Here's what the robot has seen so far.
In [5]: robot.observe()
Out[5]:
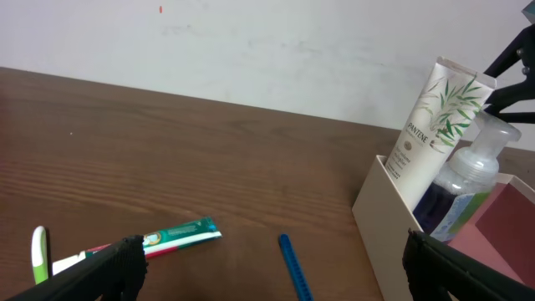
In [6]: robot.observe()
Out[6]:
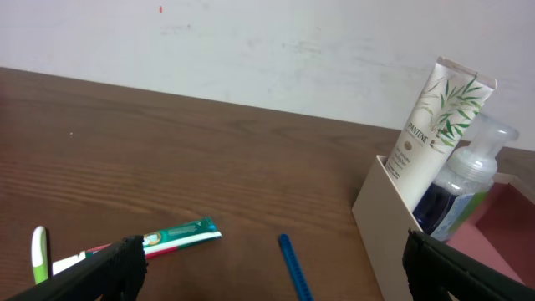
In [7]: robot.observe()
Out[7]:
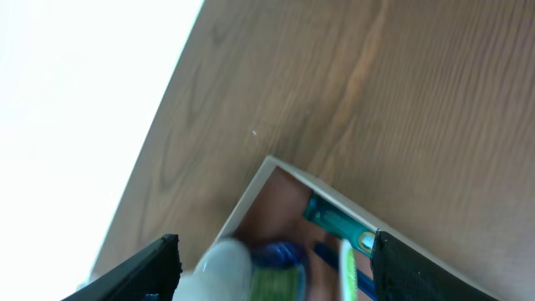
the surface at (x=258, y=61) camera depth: 366 millimeters
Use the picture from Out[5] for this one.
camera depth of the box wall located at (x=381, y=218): 291 millimeters
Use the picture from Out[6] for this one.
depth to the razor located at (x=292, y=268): 274 millimeters
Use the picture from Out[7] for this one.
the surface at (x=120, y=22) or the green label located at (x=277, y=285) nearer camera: the green label located at (x=277, y=285)
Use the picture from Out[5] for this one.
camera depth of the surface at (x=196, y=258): 269 millimeters
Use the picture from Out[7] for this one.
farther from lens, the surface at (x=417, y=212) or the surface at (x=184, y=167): the surface at (x=184, y=167)
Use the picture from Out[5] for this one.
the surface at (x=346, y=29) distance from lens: 524 millimeters
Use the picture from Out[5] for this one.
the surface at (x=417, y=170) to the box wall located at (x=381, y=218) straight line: 64 millimeters
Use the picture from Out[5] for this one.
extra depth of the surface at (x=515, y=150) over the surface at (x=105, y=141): 254 millimeters
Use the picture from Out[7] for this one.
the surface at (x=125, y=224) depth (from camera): 424 millimeters
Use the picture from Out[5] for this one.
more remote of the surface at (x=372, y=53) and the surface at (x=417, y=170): the surface at (x=372, y=53)
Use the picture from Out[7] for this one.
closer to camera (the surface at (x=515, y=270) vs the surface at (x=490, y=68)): the surface at (x=515, y=270)
